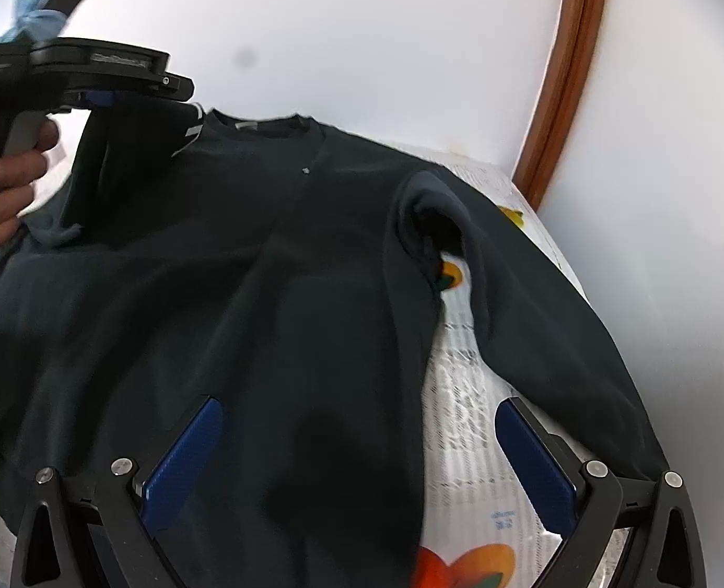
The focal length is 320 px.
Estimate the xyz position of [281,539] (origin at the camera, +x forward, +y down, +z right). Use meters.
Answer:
(0.113, 0.112, -0.036)

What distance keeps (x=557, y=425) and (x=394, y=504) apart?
0.432 ft

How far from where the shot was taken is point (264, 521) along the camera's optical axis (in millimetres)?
118

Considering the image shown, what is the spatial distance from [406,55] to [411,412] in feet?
1.543

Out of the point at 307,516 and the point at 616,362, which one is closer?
the point at 307,516

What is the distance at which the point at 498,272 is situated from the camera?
10.02 inches

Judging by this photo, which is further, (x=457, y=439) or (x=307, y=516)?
(x=457, y=439)

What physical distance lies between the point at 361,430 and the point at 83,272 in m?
0.246

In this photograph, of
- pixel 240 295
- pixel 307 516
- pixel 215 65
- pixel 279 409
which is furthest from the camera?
pixel 215 65

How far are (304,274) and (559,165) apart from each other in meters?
0.470

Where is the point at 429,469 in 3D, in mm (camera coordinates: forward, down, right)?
(154, 95, 37)

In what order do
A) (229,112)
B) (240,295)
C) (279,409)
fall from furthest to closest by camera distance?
(229,112) → (240,295) → (279,409)

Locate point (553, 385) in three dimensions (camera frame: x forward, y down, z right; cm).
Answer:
(20.1, 6.6, 14.1)

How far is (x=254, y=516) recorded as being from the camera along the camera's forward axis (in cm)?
11.8

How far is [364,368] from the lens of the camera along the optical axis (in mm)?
184

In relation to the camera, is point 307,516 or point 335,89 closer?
point 307,516

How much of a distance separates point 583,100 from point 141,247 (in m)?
0.600

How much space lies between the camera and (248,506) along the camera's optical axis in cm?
12.1

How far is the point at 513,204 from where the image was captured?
388 millimetres

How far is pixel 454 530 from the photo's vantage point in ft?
0.428

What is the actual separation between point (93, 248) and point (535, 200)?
63.0 cm

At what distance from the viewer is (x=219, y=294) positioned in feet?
0.659

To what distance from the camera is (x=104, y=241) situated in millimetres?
229
